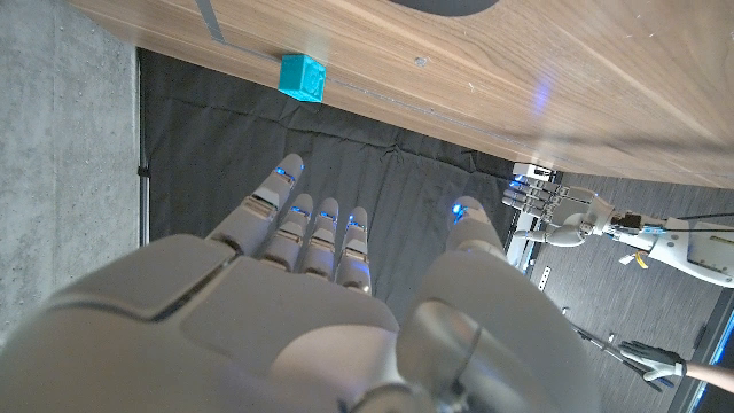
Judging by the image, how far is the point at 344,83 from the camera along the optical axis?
506mm

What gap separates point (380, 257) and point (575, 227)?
684 mm

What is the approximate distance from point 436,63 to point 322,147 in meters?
0.592

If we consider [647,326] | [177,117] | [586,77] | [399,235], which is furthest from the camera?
[647,326]

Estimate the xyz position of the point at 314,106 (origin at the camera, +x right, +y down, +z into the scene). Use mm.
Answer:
(-152, -319, 823)

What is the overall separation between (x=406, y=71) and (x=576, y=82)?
0.692ft

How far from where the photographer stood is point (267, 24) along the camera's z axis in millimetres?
329

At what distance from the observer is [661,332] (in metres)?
1.493

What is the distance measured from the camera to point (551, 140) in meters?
0.600

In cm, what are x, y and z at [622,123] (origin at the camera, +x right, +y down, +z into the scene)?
(40.9, -13.0, 40.0)

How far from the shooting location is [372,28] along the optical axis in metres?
0.283

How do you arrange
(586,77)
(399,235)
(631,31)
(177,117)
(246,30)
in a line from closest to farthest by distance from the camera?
(631,31) < (586,77) < (246,30) < (177,117) < (399,235)

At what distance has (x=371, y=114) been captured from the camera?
736mm

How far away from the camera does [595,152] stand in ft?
2.023

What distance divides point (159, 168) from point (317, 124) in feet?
1.593

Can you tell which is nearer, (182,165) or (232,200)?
(182,165)

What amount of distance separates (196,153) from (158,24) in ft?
1.372

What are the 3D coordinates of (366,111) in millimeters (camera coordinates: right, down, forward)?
(13, -263, 718)

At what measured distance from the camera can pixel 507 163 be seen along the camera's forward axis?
3.912 feet

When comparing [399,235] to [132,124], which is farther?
[399,235]

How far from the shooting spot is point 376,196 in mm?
1014

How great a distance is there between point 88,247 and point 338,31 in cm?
68.7

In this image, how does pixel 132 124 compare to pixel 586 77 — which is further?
pixel 132 124
